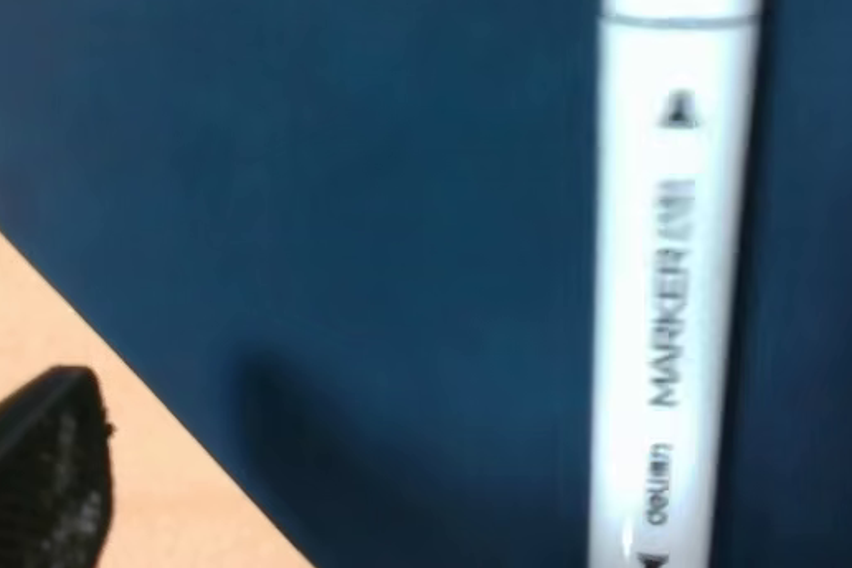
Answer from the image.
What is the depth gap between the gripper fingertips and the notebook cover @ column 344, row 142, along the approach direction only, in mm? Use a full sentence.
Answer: Projected onto the approach axis, the distance from the fingertips to the notebook cover @ column 344, row 142 comes to 29 millimetres.
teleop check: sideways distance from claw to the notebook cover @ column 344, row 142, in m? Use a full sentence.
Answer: I need to move sideways to line up with the notebook cover @ column 344, row 142, and the move is 0.020 metres to the left.
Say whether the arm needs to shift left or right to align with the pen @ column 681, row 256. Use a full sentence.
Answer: Aligning the TCP with the pen @ column 681, row 256 requires a shift to the right.
